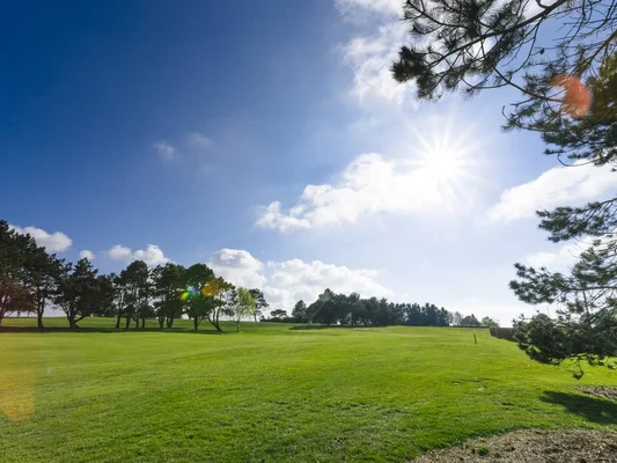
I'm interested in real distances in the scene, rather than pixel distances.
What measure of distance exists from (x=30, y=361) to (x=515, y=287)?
26.7 metres

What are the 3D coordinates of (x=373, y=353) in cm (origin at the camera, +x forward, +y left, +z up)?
(2435, -498, -936)

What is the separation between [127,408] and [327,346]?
21389mm

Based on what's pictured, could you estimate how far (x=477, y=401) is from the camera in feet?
36.2

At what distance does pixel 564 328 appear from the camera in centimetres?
1060

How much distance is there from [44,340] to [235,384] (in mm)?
31798

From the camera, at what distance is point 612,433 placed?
800 cm

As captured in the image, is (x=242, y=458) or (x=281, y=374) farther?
(x=281, y=374)

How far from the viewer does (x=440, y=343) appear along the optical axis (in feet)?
116

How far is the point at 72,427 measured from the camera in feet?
28.2

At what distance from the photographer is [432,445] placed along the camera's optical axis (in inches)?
289

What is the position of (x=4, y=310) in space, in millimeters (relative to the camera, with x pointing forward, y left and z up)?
(54580, 50245, -13152)

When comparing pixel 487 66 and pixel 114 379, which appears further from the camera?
pixel 114 379

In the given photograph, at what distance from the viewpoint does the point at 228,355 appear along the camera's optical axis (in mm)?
23296

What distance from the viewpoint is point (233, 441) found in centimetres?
766

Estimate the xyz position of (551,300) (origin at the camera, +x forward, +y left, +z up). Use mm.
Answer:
(10273, -7990, -2270)

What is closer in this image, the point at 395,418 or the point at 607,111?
the point at 607,111

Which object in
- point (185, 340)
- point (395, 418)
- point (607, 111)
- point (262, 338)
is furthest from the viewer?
point (262, 338)

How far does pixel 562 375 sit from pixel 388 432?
1455cm

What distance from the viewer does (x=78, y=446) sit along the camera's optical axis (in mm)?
7471

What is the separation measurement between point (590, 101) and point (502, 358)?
22.5m

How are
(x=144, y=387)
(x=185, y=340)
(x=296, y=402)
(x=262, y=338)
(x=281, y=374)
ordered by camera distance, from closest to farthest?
1. (x=296, y=402)
2. (x=144, y=387)
3. (x=281, y=374)
4. (x=185, y=340)
5. (x=262, y=338)

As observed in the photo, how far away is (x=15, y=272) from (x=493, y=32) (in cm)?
7338
